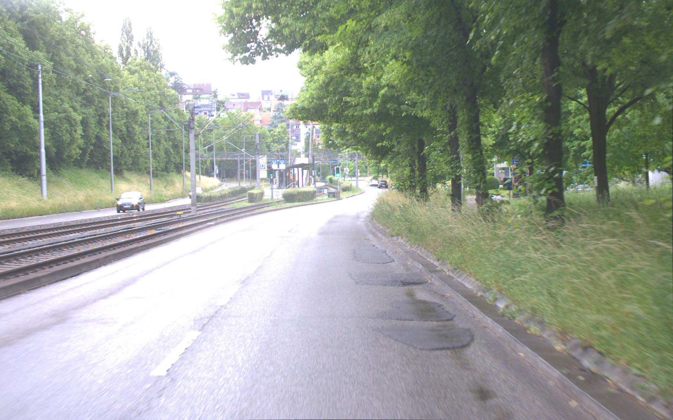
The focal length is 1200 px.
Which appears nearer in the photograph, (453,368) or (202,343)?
(453,368)

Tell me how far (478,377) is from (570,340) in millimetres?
1127

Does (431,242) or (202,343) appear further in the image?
(431,242)

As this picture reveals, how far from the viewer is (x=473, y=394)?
30.6 feet

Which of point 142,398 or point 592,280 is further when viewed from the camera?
point 592,280

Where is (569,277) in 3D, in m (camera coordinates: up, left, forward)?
(-0.66, -2.19, 11.18)

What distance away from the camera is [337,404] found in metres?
8.66

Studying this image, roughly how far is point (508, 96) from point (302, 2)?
446 centimetres

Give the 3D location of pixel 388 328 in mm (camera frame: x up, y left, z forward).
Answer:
(-1361, -602, 13371)

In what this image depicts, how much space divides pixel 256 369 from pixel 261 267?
42.6ft

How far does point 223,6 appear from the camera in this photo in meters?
24.3

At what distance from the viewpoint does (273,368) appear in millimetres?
10298

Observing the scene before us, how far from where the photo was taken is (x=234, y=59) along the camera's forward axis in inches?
960

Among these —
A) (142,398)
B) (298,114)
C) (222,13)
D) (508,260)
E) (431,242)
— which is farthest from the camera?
(298,114)

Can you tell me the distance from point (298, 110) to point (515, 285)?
26997mm

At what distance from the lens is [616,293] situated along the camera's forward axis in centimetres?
1014

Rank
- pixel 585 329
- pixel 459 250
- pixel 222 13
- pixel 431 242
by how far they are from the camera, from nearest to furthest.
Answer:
pixel 585 329 → pixel 459 250 → pixel 222 13 → pixel 431 242

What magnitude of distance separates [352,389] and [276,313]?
18.3ft

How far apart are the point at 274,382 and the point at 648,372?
2.94m

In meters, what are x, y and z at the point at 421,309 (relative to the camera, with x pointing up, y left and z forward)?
(-1.34, -1.13, 15.60)

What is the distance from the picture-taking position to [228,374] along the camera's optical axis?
999cm

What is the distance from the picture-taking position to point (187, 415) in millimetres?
8228

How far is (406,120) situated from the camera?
40229 millimetres
